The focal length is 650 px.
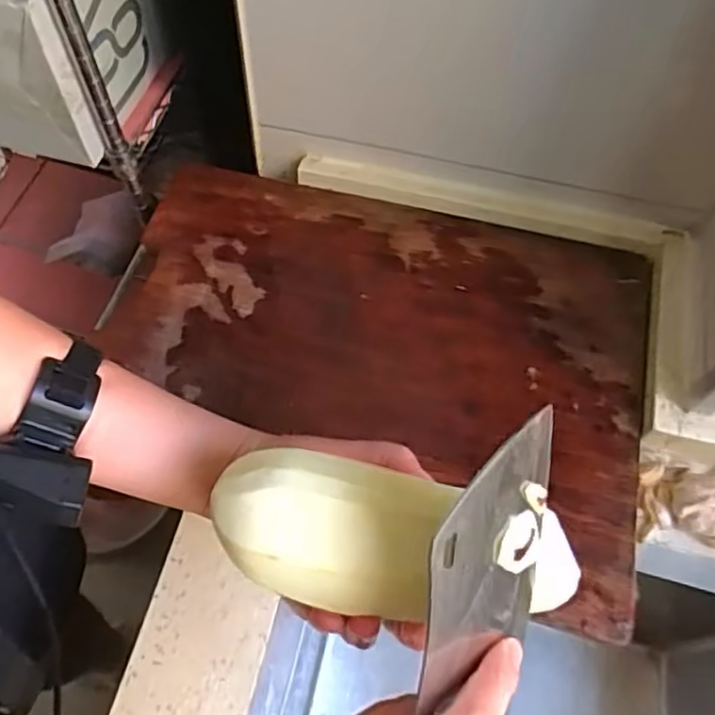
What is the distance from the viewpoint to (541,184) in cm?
64.6

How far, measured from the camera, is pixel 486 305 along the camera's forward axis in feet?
2.075

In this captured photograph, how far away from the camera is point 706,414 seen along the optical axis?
0.561 m

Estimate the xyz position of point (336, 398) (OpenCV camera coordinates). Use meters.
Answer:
(-0.021, 0.034, 0.593)

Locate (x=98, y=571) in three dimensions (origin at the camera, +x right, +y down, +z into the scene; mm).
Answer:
(-459, 371, 1157)

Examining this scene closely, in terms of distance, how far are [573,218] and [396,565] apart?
1.466 feet

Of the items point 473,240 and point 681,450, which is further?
point 473,240

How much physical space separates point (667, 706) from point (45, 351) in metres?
0.667

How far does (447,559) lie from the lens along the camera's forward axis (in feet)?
0.954

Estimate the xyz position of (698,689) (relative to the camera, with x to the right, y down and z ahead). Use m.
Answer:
(0.318, 0.308, 0.702)

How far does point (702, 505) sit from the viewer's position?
1.799 feet

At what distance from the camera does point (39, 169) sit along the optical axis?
120.6 centimetres

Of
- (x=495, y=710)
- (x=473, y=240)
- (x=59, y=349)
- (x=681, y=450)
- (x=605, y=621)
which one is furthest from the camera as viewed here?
(x=473, y=240)

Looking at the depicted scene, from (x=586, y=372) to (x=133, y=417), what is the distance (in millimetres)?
393

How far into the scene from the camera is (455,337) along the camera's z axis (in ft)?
2.010

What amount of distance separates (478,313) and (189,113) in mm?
406

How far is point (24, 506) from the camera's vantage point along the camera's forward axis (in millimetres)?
334

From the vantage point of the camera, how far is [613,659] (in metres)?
0.737

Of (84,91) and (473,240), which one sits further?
(473,240)

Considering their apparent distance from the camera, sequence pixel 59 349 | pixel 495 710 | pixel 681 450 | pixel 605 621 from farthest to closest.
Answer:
pixel 681 450 > pixel 605 621 > pixel 59 349 > pixel 495 710

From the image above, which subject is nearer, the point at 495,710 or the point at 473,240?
the point at 495,710

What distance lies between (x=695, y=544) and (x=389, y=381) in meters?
0.267

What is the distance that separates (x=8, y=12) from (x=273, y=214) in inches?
12.05
